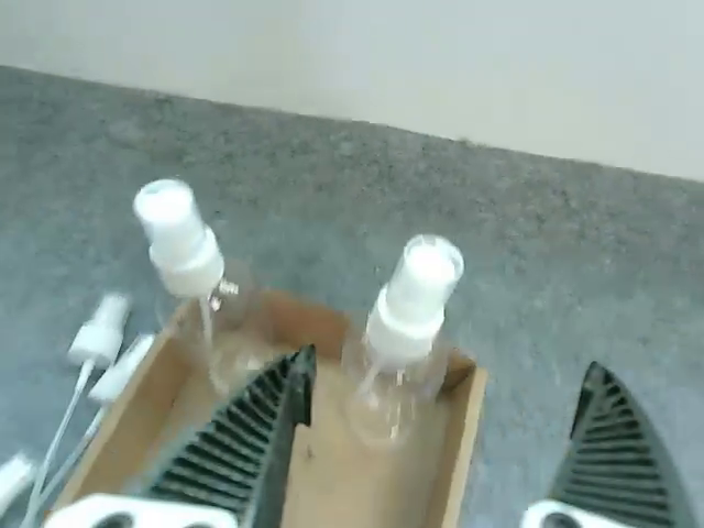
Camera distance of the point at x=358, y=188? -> 33.9 cm
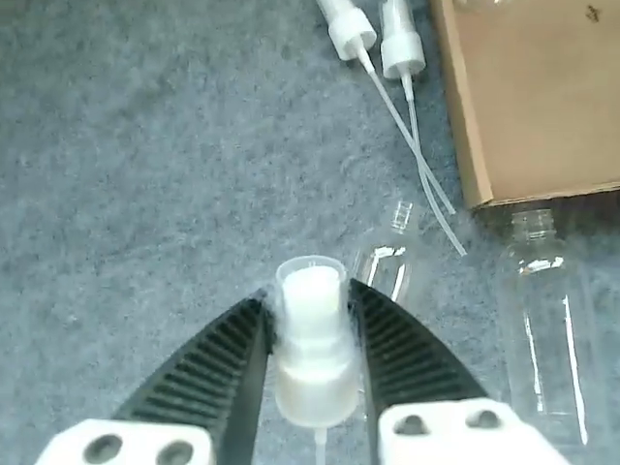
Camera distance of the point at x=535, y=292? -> 23.4 cm
